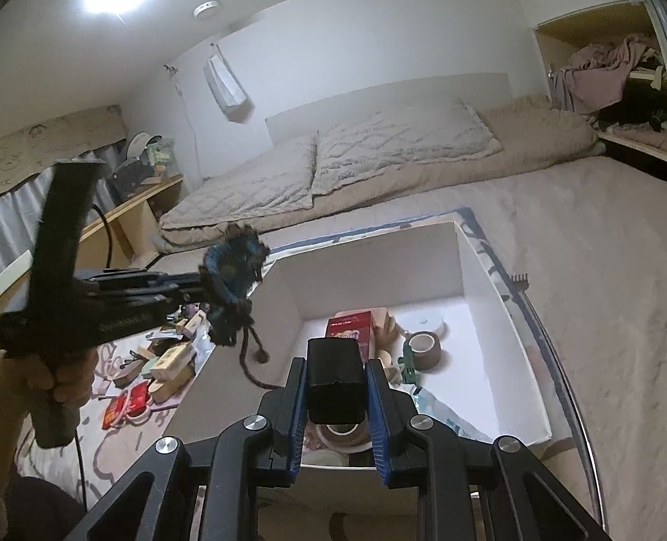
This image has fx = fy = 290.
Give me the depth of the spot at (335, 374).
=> Approx. 10.3 centimeters.
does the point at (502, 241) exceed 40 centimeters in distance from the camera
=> Yep.
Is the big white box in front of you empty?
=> No, it isn't.
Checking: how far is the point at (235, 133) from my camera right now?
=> Approx. 128.6 centimeters.
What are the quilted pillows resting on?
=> The quilted pillows are resting on the bed, near its headboard.
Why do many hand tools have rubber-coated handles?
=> Rubber coating gives a firmer, more comfortable grip so the tool is less likely to slip.
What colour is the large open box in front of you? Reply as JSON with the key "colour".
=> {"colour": "white"}
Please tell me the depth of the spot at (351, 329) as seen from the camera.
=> Approx. 33.0 centimeters.
